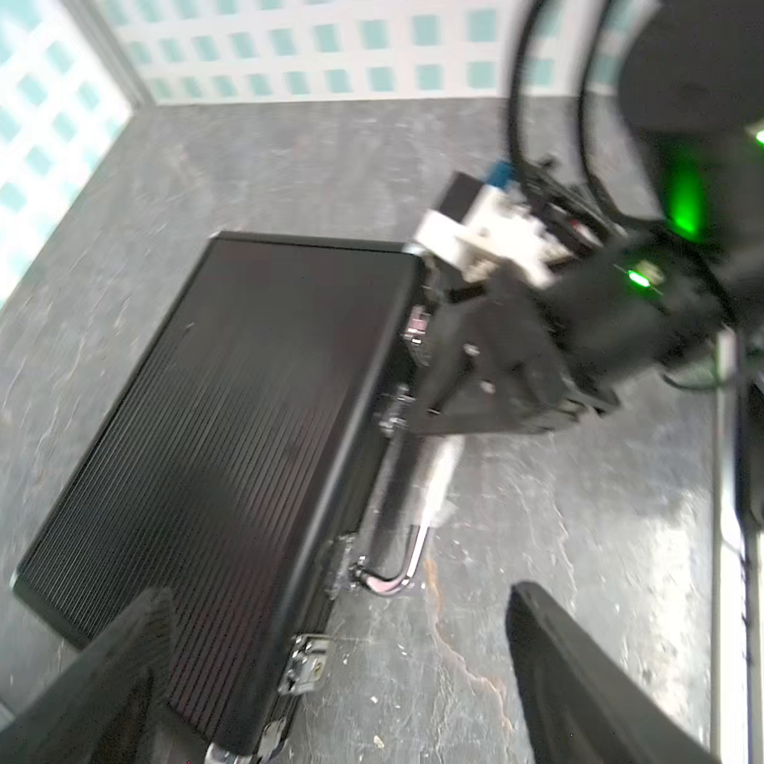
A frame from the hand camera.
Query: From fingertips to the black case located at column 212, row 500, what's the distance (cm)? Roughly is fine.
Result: 19 cm, roughly.
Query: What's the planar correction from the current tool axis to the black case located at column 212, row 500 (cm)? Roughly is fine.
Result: Move the gripper 8 cm to the left and 10 cm down.
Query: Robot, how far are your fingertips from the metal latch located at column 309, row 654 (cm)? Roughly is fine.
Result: Roughly 17 cm.
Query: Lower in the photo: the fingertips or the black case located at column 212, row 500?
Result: In the photo, the fingertips appear lower than the black case located at column 212, row 500.
